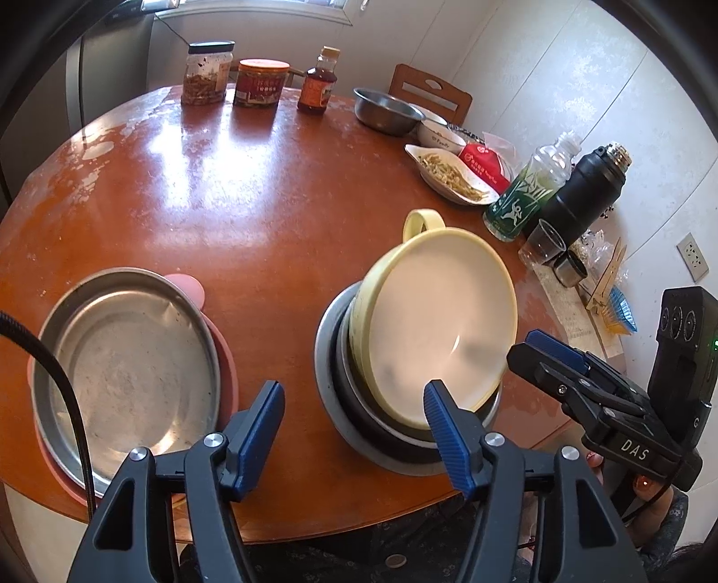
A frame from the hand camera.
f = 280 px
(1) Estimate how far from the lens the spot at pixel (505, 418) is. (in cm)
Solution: about 23.5 cm
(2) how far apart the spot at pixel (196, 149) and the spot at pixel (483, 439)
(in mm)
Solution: about 428 mm
